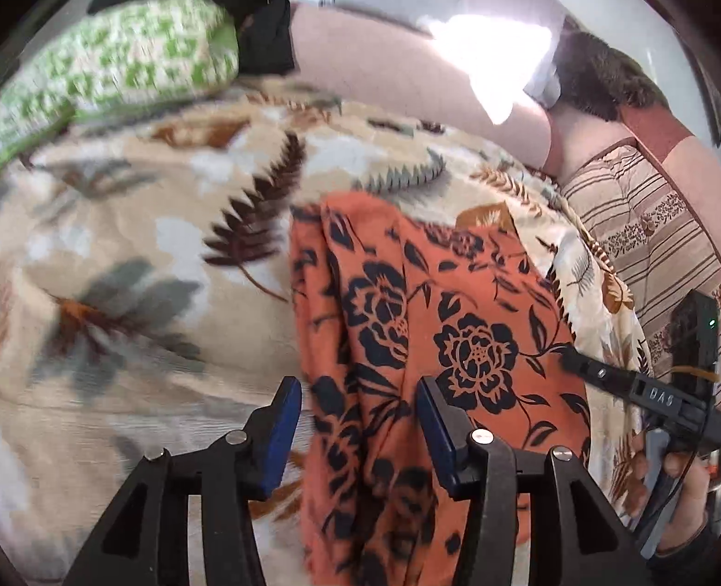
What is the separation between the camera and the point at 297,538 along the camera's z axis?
0.107 metres

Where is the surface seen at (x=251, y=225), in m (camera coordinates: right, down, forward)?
(-0.092, -0.058, 0.225)

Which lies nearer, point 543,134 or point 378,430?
point 378,430

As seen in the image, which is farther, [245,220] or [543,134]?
[543,134]

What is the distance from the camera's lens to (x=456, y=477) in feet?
0.210

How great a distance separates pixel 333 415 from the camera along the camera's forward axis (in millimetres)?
113

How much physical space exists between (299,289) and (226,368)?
2.54 inches

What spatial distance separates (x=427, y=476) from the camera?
0.321 feet

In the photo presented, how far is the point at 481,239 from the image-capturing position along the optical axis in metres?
0.259

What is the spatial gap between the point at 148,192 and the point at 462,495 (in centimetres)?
31.7

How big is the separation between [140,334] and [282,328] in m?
0.098

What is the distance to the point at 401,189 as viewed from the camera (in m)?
0.330

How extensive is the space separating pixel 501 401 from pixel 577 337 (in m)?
0.257

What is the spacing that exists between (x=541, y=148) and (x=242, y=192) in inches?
26.77

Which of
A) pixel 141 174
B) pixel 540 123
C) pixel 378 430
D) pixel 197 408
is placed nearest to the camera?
pixel 378 430

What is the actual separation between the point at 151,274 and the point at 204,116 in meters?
0.273

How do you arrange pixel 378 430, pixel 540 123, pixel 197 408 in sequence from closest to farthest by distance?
pixel 378 430 < pixel 197 408 < pixel 540 123

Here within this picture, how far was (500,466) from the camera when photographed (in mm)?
60

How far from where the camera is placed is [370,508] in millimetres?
93

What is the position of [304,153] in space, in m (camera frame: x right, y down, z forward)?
(-0.065, -0.165, 0.303)

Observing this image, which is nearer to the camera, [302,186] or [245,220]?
[245,220]

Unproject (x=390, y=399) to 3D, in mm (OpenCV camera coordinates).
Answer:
(13, 46, 116)

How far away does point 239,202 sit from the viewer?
0.771 ft
